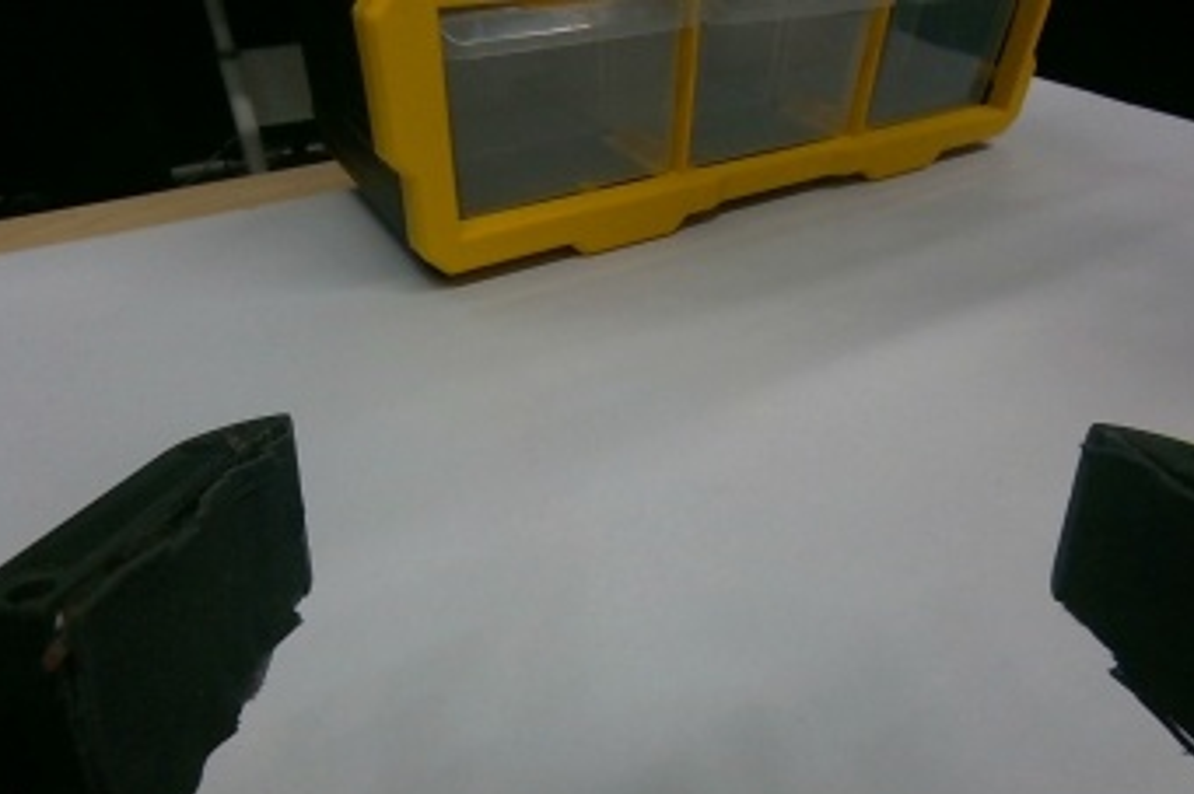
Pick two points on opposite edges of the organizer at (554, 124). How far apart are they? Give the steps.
Actual size ≈ 39.1 cm
Edges: (327, 136), (992, 136)
Size in the image = 992 − 327 = 665 px
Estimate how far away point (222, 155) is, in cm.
157.0
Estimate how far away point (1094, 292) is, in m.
0.35
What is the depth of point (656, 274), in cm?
34.6
